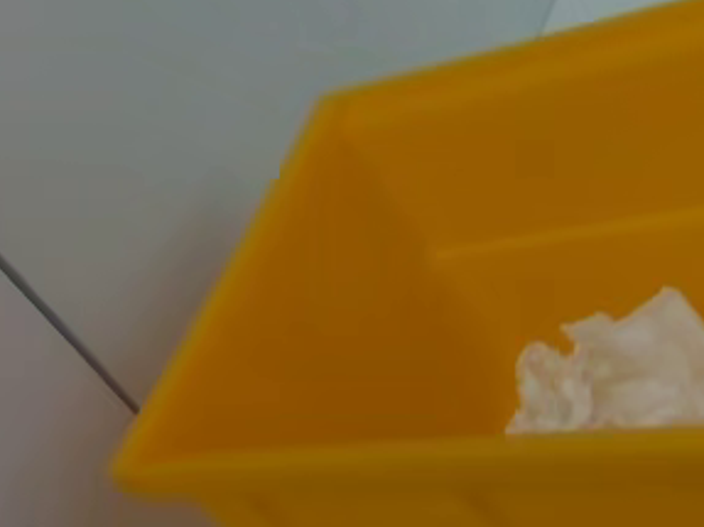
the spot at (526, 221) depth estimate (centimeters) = 41.8
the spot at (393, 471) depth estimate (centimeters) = 30.0
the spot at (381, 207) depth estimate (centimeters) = 42.6
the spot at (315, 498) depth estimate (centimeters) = 33.0
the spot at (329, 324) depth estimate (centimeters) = 40.2
